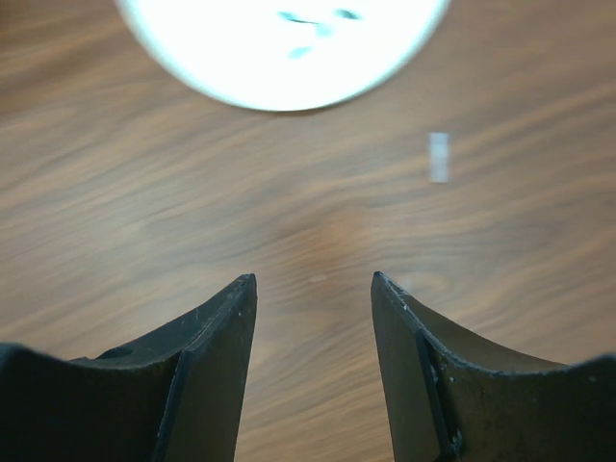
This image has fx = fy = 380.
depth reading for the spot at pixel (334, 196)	26.2cm
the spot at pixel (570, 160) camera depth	25.5cm
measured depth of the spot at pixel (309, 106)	24.2cm
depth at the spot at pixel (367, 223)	26.4cm
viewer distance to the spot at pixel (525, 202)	26.0cm
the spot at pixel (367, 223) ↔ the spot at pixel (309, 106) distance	8.7cm
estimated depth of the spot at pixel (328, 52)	24.0cm
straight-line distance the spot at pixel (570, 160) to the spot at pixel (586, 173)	1.5cm
